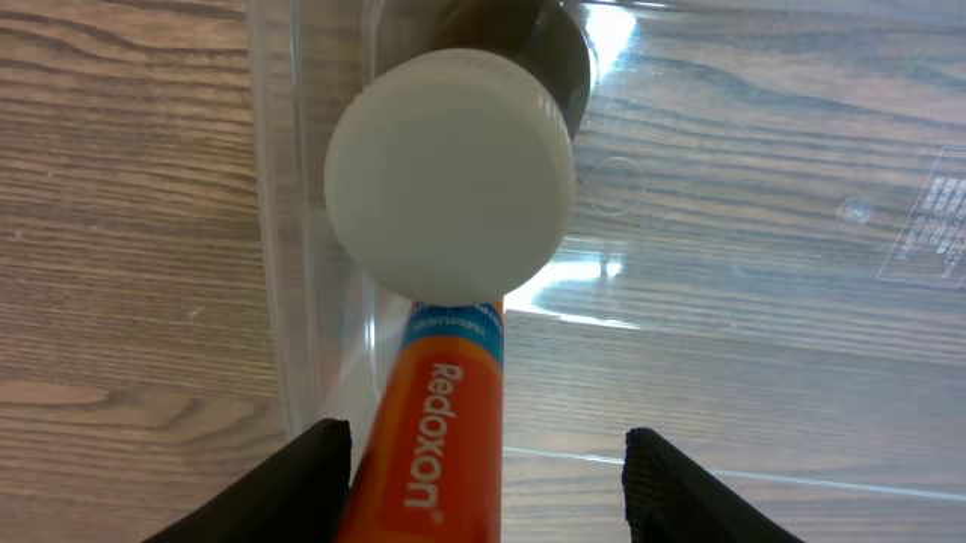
0.01 m of clearance, enough for the white cap? Write 1 for yes and 0 for no.
0
What's the camera's distance to the white cap? Report lengths in m. Number only.
0.054
